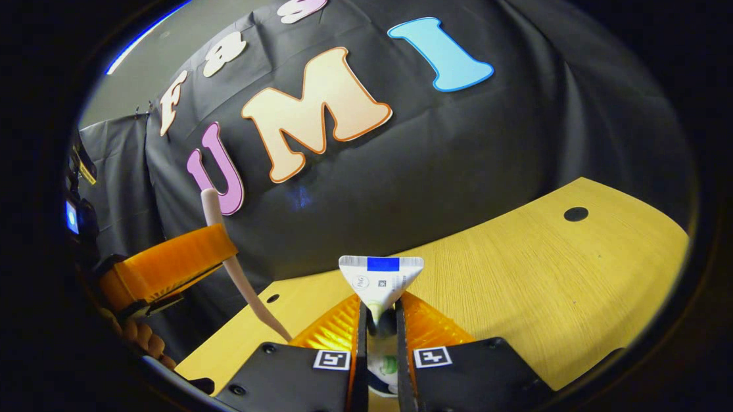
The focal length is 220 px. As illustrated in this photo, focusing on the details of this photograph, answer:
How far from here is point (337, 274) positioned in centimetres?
55.5

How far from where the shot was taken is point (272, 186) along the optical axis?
21.80 inches

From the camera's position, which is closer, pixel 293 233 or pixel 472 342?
pixel 472 342

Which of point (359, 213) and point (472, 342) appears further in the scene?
point (359, 213)

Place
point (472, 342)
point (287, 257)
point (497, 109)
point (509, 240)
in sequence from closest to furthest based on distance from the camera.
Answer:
point (472, 342) → point (509, 240) → point (497, 109) → point (287, 257)

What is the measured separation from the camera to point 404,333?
0.08m

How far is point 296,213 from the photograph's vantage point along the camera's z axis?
56.2 centimetres

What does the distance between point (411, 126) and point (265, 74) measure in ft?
1.59

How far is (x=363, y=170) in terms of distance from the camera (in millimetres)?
487

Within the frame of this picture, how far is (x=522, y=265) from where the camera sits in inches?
9.79

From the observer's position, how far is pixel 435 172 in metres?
0.45

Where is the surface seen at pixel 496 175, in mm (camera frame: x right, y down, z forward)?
(297, -79, 418)

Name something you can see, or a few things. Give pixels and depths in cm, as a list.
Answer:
- white toothpaste tube (382, 281): 11.7 cm
- yellow wooden table (524, 275): 22.9 cm

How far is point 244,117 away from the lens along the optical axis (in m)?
0.50

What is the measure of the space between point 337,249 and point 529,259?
46.6 centimetres

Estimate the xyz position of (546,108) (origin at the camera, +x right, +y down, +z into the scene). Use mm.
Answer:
(447, -280, 326)

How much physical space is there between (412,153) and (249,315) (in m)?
0.69

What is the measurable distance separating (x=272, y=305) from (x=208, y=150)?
0.59 metres
